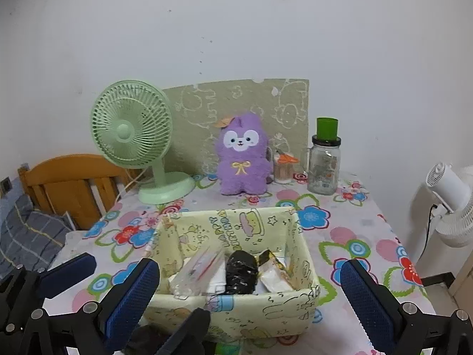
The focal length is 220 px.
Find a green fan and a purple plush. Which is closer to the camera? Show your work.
Green fan: at (131, 119), depth: about 39.7 cm
Purple plush: at (244, 168), depth: about 53.4 cm
Depths: 39.7 < 53.4
Closer to the camera: green fan
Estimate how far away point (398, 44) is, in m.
0.422
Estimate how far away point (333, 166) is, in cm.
49.8
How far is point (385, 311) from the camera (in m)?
0.064
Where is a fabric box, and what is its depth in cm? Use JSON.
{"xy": [254, 231], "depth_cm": 32.5}
